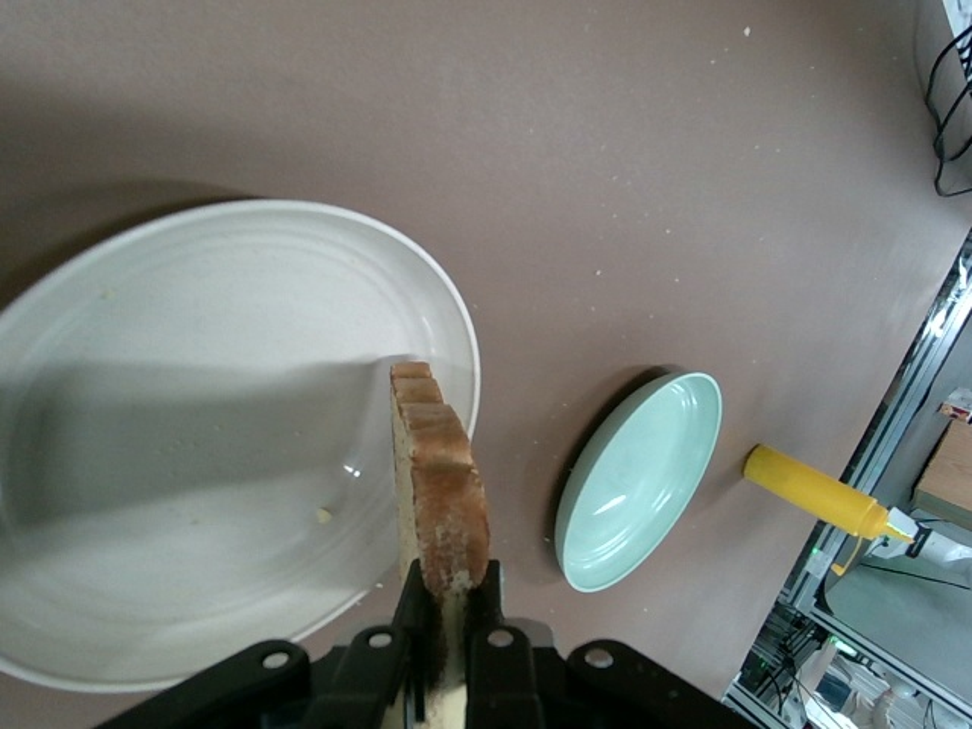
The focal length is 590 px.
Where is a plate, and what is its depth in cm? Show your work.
Location: (640, 470)
Opposite edges: (567, 579), (703, 374)
Span in the image = √((703 - 567)² + (579 - 374)²) = 246 px
True span ≈ 19.7 cm
Depth = focal length × true span / span in the image = 590 × 19.7 / 246 = 47.2 cm
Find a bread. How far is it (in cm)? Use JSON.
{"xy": [444, 523], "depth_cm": 13.3}
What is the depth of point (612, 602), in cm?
62.2
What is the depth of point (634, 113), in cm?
32.3
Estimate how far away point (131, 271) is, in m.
0.175
